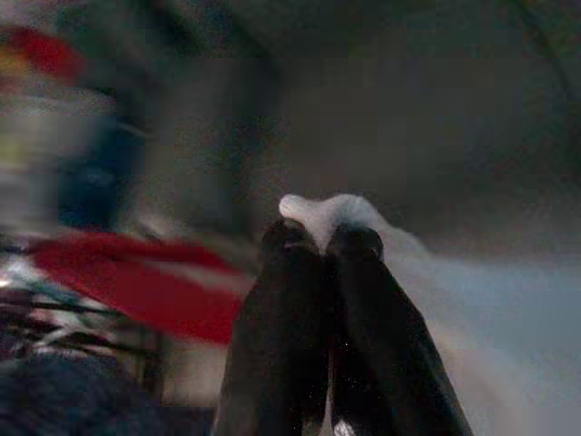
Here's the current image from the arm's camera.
Point 373,271 sits 7.1 cm from the camera.
Looking through the camera, point 146,66 is about 94.7 cm away.
The estimated depth of point 162,183 from the camera is 75.4 cm.
Between point 341,264 and point 143,186, the one more in the foreground is point 341,264.
